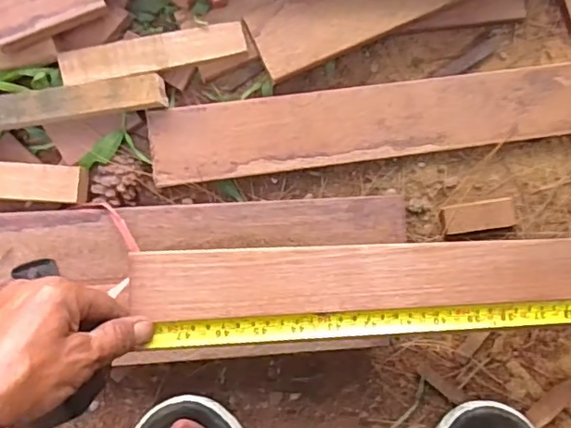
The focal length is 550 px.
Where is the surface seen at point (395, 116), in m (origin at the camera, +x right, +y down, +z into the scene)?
(0.096, -0.085, 0.474)

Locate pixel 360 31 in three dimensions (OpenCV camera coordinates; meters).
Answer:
(0.064, -0.155, 0.464)

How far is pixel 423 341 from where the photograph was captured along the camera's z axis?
0.48 m

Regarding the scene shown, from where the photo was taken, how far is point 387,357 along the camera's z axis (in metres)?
0.48

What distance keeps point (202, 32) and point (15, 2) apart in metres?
0.15

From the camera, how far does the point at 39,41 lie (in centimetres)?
45.6

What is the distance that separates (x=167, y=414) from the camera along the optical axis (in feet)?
1.49

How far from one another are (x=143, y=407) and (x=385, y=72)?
35.9cm

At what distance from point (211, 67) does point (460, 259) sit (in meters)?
0.26

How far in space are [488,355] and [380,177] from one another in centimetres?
18.3

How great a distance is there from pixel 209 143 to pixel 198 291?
0.15 meters

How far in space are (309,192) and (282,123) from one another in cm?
6.5

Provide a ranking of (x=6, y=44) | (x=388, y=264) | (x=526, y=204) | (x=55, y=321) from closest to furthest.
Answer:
1. (x=55, y=321)
2. (x=388, y=264)
3. (x=6, y=44)
4. (x=526, y=204)

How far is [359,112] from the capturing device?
474 millimetres

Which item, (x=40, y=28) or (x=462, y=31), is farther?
(x=462, y=31)

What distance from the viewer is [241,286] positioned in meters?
0.38

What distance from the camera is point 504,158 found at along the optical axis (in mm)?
491

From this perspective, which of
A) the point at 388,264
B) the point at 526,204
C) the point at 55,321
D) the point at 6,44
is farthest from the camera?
the point at 526,204

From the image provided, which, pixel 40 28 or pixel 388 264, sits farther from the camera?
pixel 40 28

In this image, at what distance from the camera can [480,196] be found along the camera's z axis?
0.49 meters

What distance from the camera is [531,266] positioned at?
1.276 feet

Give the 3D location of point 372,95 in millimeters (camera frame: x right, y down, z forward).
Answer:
(75, -103, 474)

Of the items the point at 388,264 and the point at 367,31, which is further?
the point at 367,31
